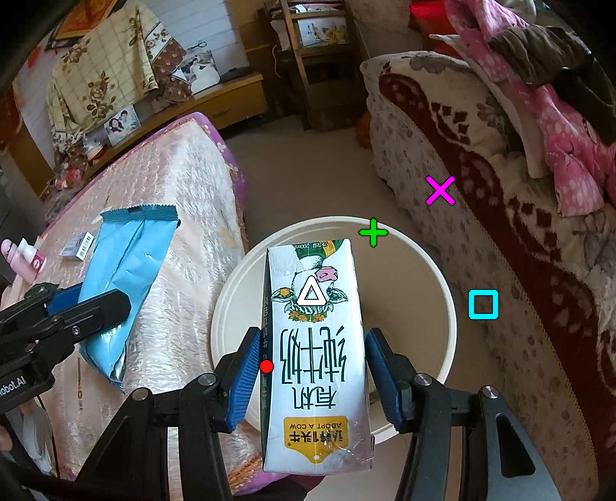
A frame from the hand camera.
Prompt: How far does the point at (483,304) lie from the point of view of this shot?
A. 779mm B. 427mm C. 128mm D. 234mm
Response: B

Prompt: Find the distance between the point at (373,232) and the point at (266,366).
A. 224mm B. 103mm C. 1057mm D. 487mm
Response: A

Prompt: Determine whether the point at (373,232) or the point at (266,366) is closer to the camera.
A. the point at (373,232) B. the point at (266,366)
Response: B

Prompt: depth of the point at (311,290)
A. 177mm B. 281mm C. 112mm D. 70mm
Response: C

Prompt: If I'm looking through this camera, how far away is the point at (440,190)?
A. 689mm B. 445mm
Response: B

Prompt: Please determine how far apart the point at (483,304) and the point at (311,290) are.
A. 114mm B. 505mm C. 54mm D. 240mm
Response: B

